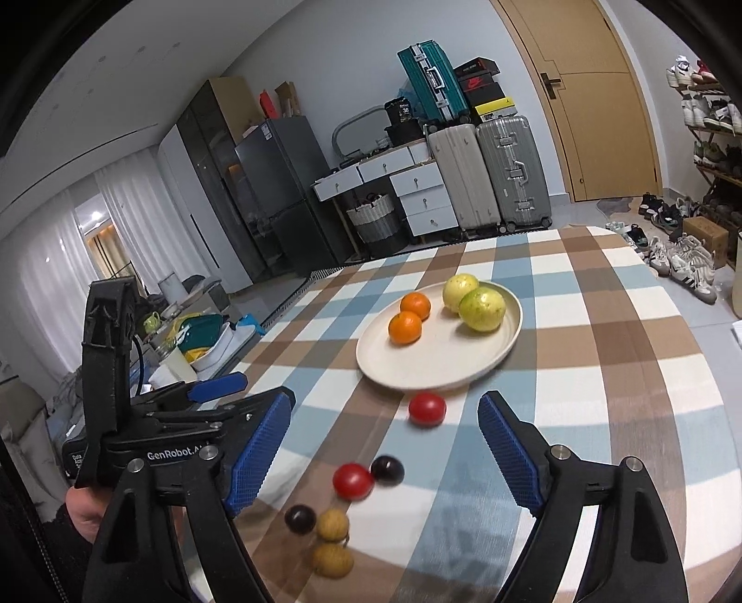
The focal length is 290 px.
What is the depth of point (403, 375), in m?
0.313
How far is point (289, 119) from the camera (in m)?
2.148
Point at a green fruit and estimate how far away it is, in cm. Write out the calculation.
Pixel: (482, 306)
Edge pixels: (474, 329), (490, 288)
Span in the image = sqrt((490 - 474)^2 + (329 - 288)^2) = 44 px
Actual span ≈ 4.8 cm
Depth = focal length * actual span / span in the image = 290 * 4.8 / 44 = 31.6 cm
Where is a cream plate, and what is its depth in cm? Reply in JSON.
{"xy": [452, 355], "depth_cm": 30.9}
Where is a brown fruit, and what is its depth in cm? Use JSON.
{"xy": [330, 560], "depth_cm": 14.1}
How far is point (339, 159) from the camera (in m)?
2.616
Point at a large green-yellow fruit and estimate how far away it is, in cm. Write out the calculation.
Pixel: (457, 285)
Edge pixels: (444, 305), (470, 274)
Span in the image = sqrt((470 - 444)^2 + (305 - 274)^2) = 40 px
Actual span ≈ 5.1 cm
Depth = focal length * actual span / span in the image = 290 * 5.1 / 40 = 37.0 cm
